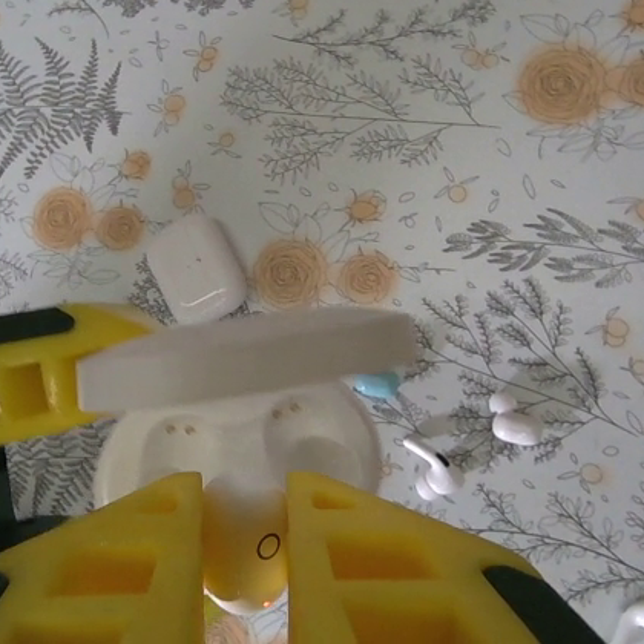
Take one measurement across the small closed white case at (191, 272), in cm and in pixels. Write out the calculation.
True size ≈ 4.6 cm
Edge pixels: (159, 289), (235, 251)
Size in the image = sqrt((235 - 159)^2 + (289 - 251)^2) = 85 px
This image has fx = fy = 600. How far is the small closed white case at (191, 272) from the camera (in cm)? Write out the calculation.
Distance = focal length * true size / size in the image = 600 * 4.6 / 85 = 32.5 cm
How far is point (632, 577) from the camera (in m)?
0.266
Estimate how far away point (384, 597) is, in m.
0.059
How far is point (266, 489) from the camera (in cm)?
9.0
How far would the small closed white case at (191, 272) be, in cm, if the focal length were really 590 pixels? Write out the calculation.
Distance = focal length * true size / size in the image = 590 * 4.6 / 85 = 31.9 cm
